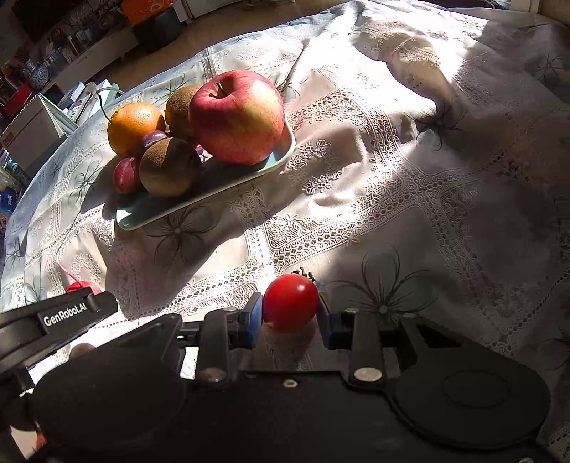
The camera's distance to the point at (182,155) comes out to 19.4 centimetres.
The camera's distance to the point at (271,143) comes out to 19.4 centimetres.
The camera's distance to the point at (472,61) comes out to 21.2 centimetres.
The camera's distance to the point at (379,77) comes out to 24.7 centimetres.
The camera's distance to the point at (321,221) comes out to 20.0 centimetres.
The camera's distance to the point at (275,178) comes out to 21.2 centimetres.
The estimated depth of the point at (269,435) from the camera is 3.9 centimetres.
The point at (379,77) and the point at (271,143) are 16.3 centimetres apart.
